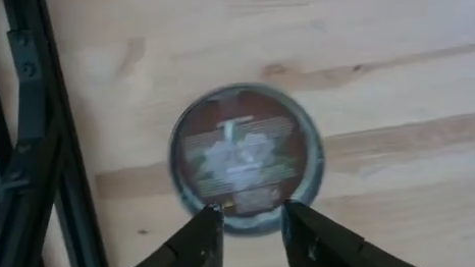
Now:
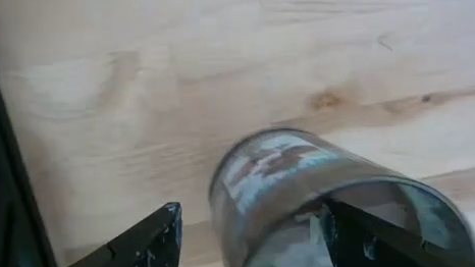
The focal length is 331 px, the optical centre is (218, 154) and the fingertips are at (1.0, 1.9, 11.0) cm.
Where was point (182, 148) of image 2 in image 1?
[176, 103]
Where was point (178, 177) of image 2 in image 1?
[173, 123]
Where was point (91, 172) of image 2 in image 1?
[114, 118]
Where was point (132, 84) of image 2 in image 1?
[140, 60]
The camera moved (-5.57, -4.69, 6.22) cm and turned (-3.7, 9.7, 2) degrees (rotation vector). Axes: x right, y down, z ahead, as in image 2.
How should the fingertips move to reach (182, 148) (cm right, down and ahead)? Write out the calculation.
Same point in image 1: (176, 103)
Lens distortion: small
With the camera's turn undone = (176, 103) rotated by (3.7, -9.7, -2) degrees = (114, 81)
Shift in x = 114 - 182 = -68 px
Pixels from centre = 114 - 218 = -104 px
Depth = (focal length * move right - pixels from centre * move ahead) / shift = (331 * (-5.57) - (-104) * 6.22) / (-68) = (-1843.67 - (-646.88)) / (-68) = -1196.79 / (-68) = 17.6 cm
Right of the camera = (x - centre x) * depth / focal length = (182 - 218) * 17.6 / 331 = -1.9 cm
Down from the camera = (y - centre y) * depth / focal length = (148 - 154) * 17.6 / 331 = -0.3 cm
Offset = (right, down, depth) - fingertips = (-1.9, -0.3, 17.6) - (1.0, 1.9, 11.0) = (-2.9, -2.2, 6.6) cm
Would the fingertips close on that exact spot? no
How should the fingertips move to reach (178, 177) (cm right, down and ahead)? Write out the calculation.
Same point in image 1: (173, 123)
Lens distortion: small
With the camera's turn undone = (173, 123) rotated by (3.7, -9.7, -2) degrees = (112, 102)
Shift in y = 102 - 177 = -75 px
Pixels from centre = 102 - 154 = -52 px
Depth = (focal length * move down - pixels from centre * move ahead) / shift = (331 * (-4.69) - (-52) * 6.22) / (-75) = (-1552.39 - (-323.44)) / (-75) = -1228.95 / (-75) = 16.4 cm
Right of the camera = (x - centre x) * depth / focal length = (178 - 218) * 16.4 / 331 = -2.0 cm
Down from the camera = (y - centre y) * depth / focal length = (177 - 154) * 16.4 / 331 = 1.1 cm
Offset = (right, down, depth) - fingertips = (-2.0, 1.1, 16.4) - (1.0, 1.9, 11.0) = (-3.0, -0.8, 5.4) cm
Would the fingertips close on that exact spot? no
